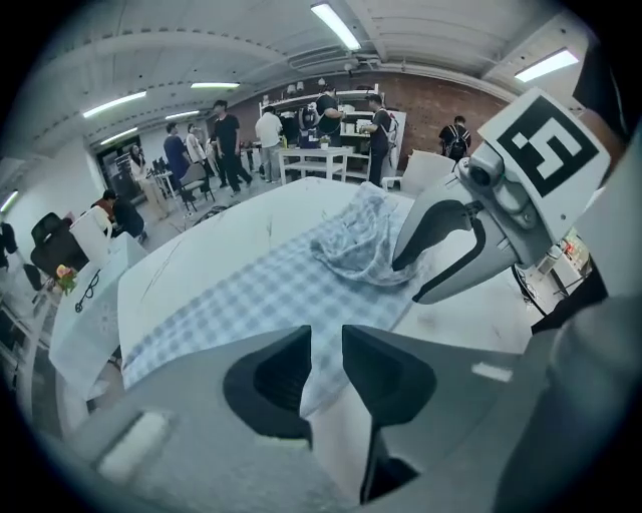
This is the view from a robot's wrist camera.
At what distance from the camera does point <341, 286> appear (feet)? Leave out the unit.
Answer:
0.6
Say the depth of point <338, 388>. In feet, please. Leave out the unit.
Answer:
0.3
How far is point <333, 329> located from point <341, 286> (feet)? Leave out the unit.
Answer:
0.2
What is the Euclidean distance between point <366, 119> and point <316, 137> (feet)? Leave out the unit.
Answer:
5.8
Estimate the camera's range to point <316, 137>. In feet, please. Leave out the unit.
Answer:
4.9
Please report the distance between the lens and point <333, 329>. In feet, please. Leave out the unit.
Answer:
0.5
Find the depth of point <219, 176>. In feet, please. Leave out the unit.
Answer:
10.6
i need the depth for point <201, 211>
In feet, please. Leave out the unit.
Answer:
7.1
